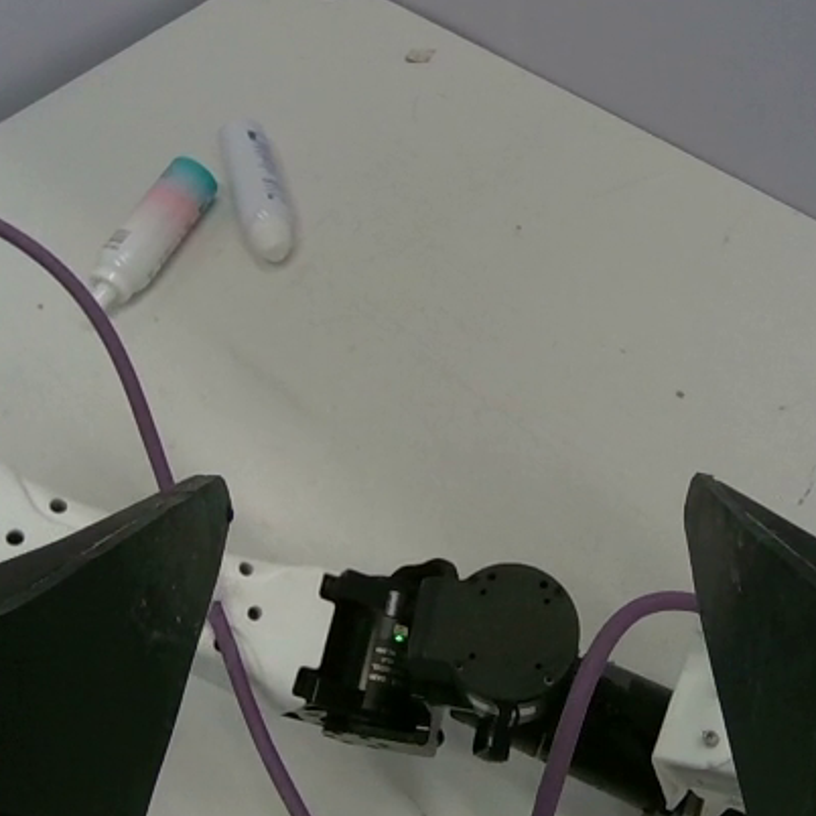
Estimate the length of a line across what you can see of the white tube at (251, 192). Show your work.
Actual size ≈ 4.1 cm
Opposite edges: (234, 198), (281, 184)
Size in the image = √((281 - 234)² + (198 - 184)²) = 49 px
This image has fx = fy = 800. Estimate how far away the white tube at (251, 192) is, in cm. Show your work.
Distance from the camera = focal length · actual size / size in the image = 800 · 4.1 / 49 = 66.9 cm
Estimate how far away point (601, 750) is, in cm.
35.6
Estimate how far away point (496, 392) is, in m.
0.596
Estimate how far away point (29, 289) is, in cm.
67.6
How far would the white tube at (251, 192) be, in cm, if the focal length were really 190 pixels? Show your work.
Distance from the camera = focal length · actual size / size in the image = 190 · 4.1 / 49 = 15.9 cm
